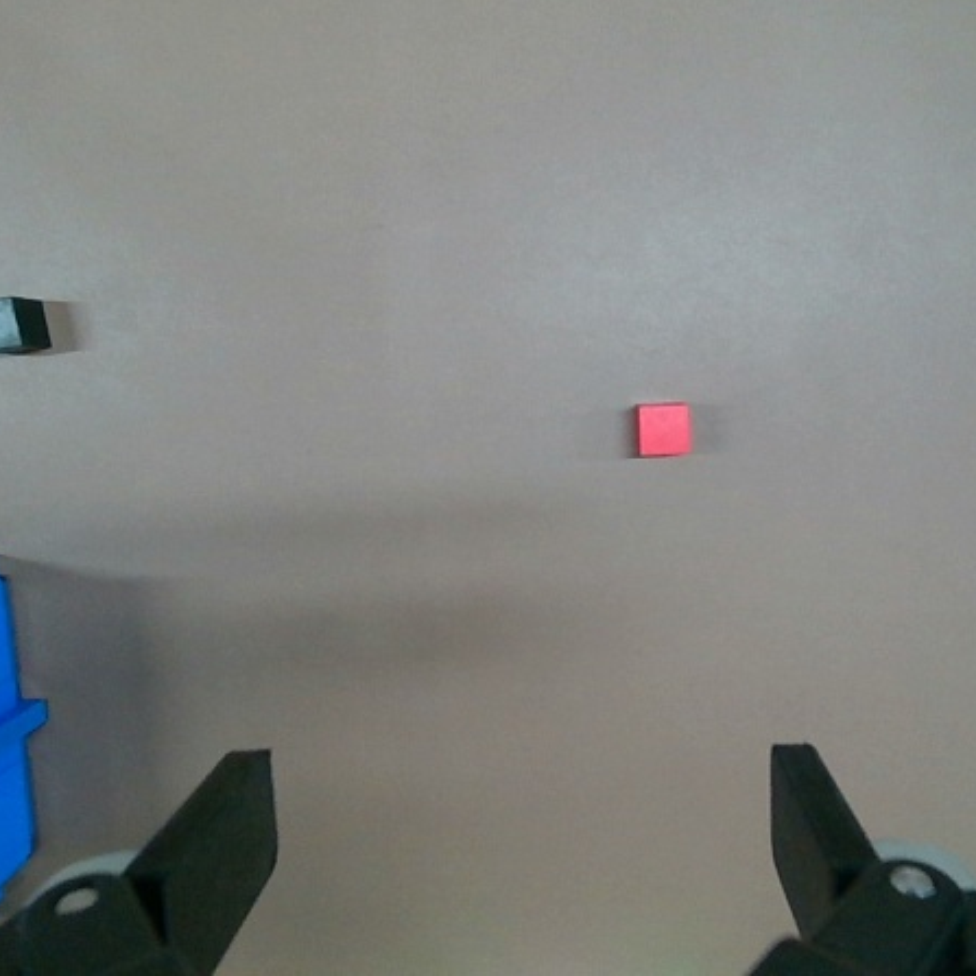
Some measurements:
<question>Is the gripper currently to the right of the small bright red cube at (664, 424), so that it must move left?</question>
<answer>no</answer>
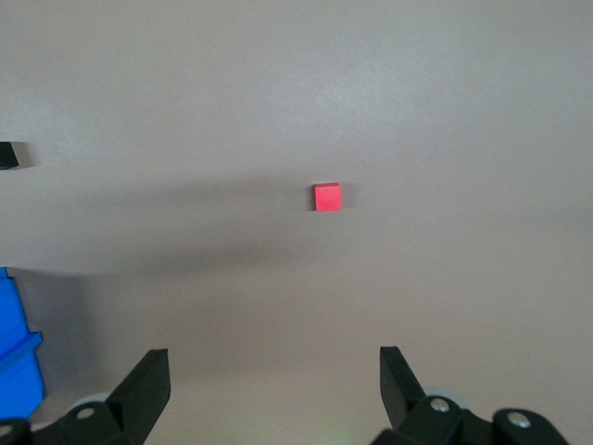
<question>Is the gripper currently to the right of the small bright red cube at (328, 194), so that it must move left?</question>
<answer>no</answer>
